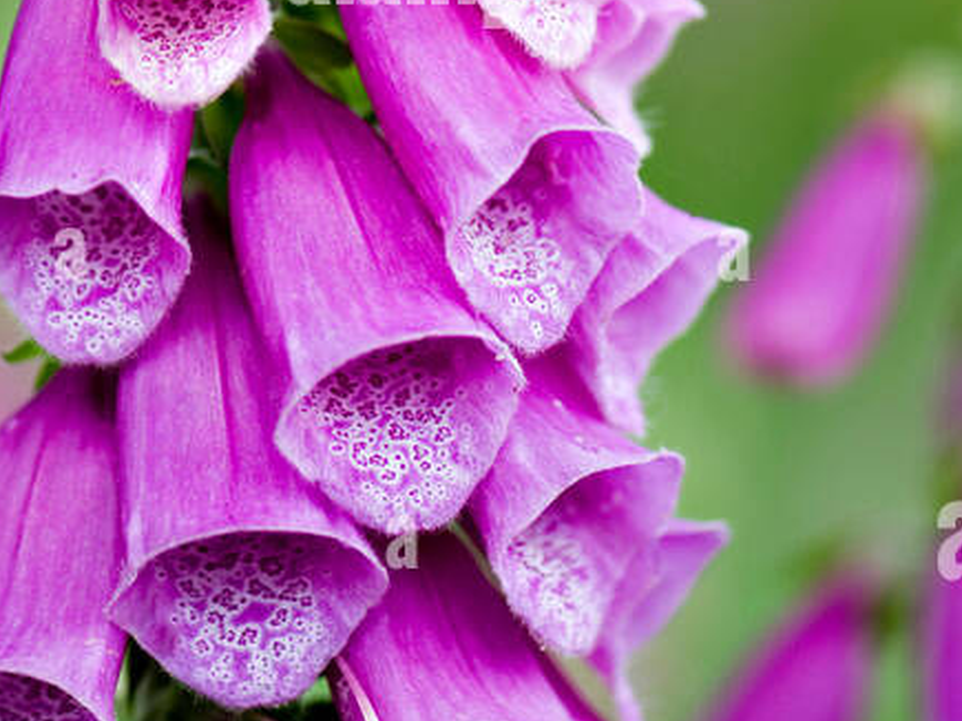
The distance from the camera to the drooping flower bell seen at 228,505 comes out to 393mm.
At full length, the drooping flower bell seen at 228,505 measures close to 44mm.
